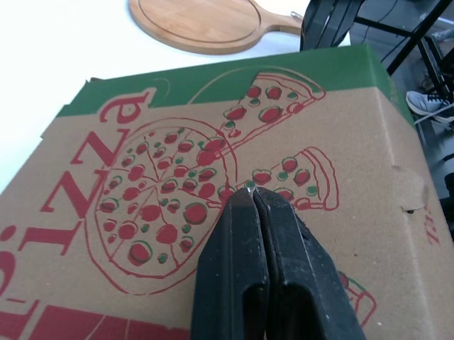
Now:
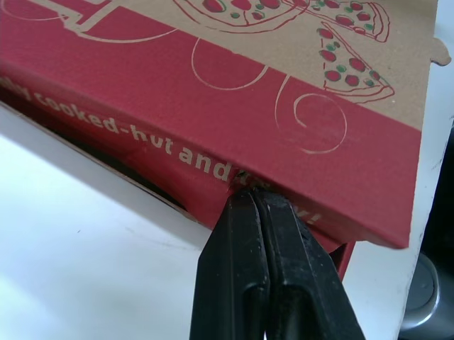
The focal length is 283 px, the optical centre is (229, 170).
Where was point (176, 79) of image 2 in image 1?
out of view
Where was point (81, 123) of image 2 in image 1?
out of view
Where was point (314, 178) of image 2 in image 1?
out of view
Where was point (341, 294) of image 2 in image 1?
on the gripper
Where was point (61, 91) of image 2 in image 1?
out of view
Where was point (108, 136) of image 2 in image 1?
out of view
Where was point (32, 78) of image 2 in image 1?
out of view
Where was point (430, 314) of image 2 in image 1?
out of view
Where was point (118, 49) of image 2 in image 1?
out of view
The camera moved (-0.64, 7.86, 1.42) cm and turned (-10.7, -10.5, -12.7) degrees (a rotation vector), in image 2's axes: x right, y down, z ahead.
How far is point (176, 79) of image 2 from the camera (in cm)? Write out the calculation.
Match in image 1: out of view, so can't triangulate
Depth by eye ~ 9.5 cm
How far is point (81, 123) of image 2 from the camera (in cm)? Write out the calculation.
Match in image 1: out of view, so can't triangulate
Depth by eye ~ 11.1 cm
